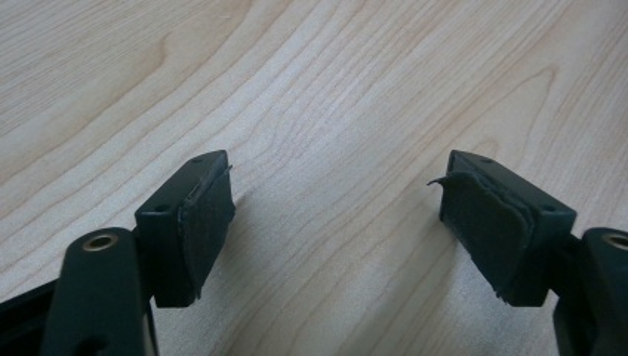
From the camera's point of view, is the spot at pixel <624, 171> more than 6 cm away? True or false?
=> True.
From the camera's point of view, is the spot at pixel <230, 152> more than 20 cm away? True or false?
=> False.
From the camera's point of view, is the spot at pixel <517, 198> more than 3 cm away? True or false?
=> True.
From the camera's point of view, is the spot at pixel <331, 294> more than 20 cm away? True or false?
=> False.
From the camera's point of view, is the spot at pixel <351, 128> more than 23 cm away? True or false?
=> False.
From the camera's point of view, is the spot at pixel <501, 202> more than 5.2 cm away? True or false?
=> True.
